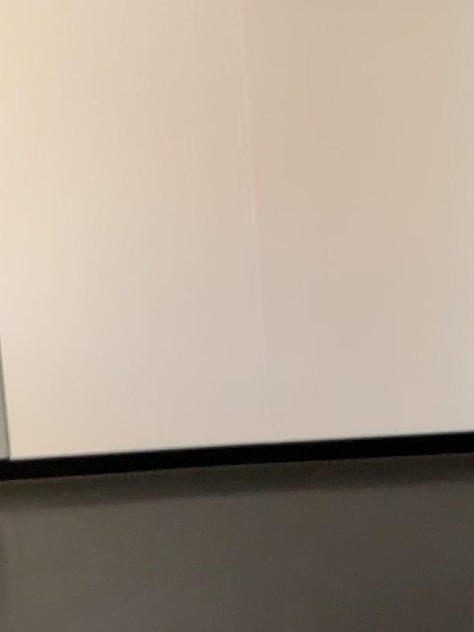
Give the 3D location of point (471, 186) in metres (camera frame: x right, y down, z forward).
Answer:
(0.65, -0.36, 3.47)

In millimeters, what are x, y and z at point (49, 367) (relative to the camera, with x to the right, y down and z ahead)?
(-533, 146, 3635)

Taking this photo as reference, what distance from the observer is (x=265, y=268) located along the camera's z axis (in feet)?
11.6

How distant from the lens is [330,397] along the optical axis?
3635 mm

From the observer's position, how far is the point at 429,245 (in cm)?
351

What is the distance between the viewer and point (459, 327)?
11.7 feet

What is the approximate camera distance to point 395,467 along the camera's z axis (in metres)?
3.59

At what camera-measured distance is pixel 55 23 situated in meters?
3.36

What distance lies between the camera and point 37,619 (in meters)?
2.92

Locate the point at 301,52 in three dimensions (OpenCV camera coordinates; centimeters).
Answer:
(17, -72, 336)

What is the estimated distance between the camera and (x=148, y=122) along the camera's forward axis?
3.43 meters

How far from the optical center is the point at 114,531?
3324mm
